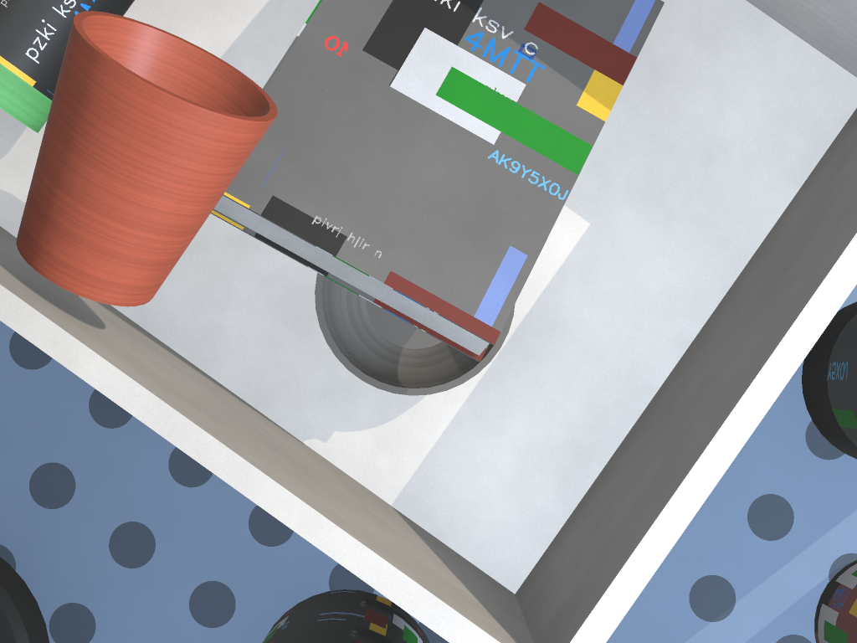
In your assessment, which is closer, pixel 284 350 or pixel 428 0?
pixel 428 0

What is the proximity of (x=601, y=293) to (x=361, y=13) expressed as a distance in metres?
0.166

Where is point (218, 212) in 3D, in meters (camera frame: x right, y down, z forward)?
(-0.082, -0.043, 0.533)

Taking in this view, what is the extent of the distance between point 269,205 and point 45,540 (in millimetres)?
206

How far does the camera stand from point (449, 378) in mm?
586

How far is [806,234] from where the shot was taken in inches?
20.82

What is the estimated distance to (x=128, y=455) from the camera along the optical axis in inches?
24.24

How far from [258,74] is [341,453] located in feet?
0.578

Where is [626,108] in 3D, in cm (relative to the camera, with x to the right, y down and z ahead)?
(9.0, -9.7, 61.9)

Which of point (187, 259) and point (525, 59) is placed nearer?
point (525, 59)

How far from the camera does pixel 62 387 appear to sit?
0.617m

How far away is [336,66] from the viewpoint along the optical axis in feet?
1.790

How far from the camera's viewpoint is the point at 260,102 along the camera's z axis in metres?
0.497

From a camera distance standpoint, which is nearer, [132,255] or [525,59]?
[132,255]

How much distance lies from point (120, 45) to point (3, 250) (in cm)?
10.1

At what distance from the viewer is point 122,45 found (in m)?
0.499

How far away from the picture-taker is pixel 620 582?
1.457 ft

